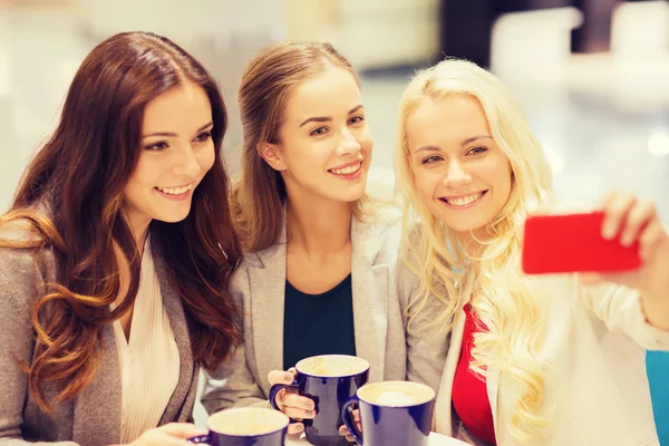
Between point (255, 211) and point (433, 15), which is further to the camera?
point (433, 15)

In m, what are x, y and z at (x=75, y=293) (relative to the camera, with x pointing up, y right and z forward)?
(-0.13, -0.47, 1.33)

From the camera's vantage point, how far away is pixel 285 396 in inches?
49.3

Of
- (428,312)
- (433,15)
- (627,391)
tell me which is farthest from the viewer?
(433,15)

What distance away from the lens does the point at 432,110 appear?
1.53 meters

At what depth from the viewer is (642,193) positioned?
3691 mm

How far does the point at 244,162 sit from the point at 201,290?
0.42 meters

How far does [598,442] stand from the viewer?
1316mm

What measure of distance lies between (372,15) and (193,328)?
2.53 metres

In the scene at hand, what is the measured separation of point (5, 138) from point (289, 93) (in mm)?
1959

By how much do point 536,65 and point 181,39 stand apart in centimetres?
184

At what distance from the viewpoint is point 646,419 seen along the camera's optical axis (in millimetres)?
1321

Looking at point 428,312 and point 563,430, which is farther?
point 428,312

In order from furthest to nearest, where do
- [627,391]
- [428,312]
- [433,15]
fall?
[433,15]
[428,312]
[627,391]

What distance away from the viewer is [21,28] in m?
3.07

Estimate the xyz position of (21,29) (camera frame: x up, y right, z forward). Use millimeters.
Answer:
(820, -1326, 3074)

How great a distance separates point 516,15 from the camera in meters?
3.70

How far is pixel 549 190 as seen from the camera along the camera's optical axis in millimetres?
1562

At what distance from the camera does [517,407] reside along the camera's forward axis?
1345mm

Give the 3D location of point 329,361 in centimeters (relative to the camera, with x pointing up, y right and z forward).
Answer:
(-24, -1, 127)

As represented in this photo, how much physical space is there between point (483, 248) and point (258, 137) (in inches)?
24.4

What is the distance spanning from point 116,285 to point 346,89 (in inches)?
26.8

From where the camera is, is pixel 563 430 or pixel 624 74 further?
pixel 624 74
